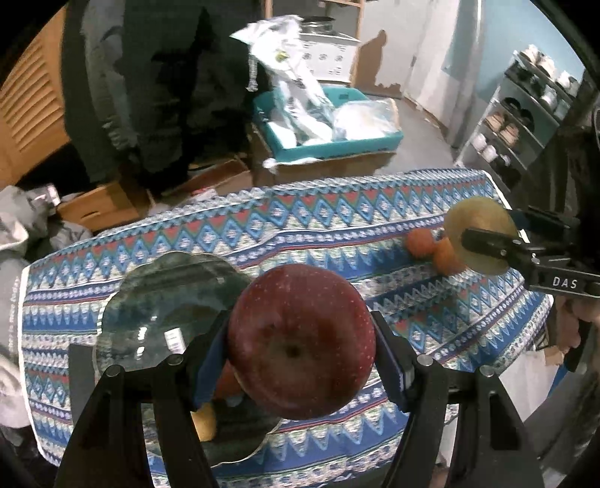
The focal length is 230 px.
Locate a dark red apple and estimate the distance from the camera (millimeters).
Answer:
(300, 338), 80 millimeters

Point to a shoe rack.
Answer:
(525, 109)

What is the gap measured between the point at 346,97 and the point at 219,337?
765 millimetres

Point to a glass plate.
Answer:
[161, 300]

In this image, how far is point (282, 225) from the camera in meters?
0.288

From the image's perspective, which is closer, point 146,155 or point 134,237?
point 134,237

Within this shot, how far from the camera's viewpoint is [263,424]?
0.197 m

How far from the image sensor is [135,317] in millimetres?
234

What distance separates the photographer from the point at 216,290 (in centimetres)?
24.9

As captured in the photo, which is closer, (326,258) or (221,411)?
(221,411)

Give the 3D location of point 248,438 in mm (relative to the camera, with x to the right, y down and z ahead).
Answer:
(-53, 196, 180)

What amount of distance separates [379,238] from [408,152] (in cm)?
102.4

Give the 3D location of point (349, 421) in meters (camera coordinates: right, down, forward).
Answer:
(0.053, 0.175, 0.187)

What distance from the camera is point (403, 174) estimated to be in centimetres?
37.6

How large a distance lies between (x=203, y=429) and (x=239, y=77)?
1.963 feet

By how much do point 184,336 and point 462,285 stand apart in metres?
0.422

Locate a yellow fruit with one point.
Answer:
(204,426)

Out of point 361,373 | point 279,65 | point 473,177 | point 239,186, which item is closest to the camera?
point 361,373

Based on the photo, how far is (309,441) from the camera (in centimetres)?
18.8

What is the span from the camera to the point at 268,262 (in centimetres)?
27.7

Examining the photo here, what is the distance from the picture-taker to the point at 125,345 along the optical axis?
0.223 metres
